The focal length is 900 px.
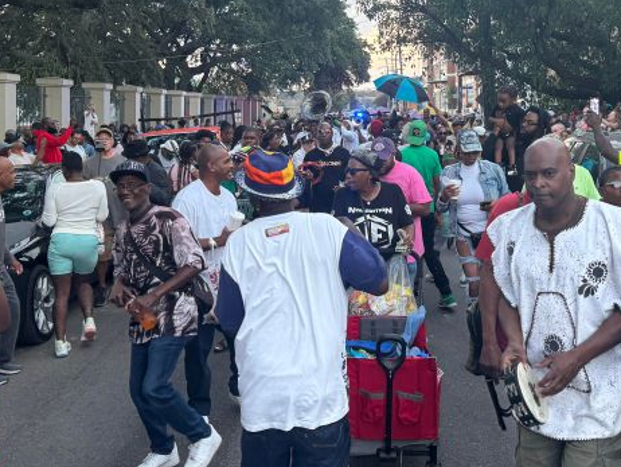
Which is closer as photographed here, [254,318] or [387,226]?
[254,318]

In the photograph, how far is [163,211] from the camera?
17.0 feet

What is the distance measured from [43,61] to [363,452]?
75.0 ft

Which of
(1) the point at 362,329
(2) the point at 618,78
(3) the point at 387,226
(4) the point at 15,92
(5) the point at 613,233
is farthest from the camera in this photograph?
(2) the point at 618,78

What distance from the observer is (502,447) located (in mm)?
5608

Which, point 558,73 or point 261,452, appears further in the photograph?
point 558,73

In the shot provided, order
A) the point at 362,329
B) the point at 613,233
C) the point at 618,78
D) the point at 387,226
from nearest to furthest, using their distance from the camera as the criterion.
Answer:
the point at 613,233
the point at 362,329
the point at 387,226
the point at 618,78

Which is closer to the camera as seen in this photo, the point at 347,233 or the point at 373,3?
the point at 347,233

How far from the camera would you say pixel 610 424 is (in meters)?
3.34

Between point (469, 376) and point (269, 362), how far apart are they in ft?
12.5

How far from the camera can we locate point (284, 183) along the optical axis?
3.64 metres

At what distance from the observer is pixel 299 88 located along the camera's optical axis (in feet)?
154

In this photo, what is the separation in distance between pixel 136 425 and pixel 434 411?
2.34 metres

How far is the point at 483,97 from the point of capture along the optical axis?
96.1 ft

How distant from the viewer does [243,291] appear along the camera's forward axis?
12.0ft

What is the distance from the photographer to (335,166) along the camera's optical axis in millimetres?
9433

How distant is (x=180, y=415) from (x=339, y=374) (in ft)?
5.99

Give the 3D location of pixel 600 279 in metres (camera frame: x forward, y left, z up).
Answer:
(3.34, -1.08, -0.17)

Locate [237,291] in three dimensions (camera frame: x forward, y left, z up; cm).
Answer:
(365, 29, -23)

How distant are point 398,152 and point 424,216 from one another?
82.8 inches

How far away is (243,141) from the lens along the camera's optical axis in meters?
11.9

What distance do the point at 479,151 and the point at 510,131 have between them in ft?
8.20

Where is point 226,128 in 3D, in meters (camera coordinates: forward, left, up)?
(14.80, 1.37, 1.72)
